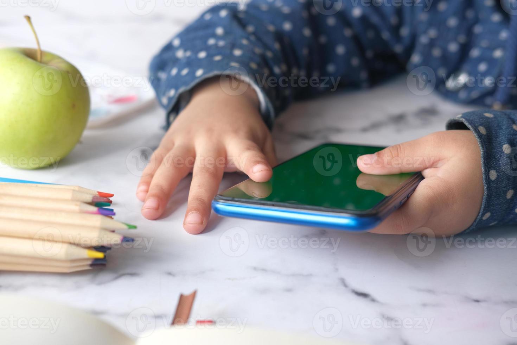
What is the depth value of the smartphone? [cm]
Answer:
About 38 cm
